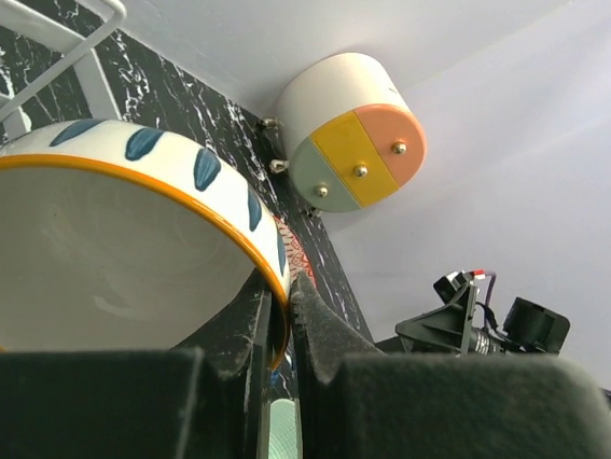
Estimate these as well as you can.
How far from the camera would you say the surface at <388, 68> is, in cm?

Approximately 83.9 cm.

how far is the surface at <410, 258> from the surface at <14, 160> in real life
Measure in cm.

Approximately 85.6 cm.

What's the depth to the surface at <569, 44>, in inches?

Approximately 32.6 in.

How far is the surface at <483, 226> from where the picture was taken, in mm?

Approximately 857 mm.

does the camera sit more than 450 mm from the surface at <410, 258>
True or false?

True.

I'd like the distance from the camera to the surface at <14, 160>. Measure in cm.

Approximately 9.7 cm.

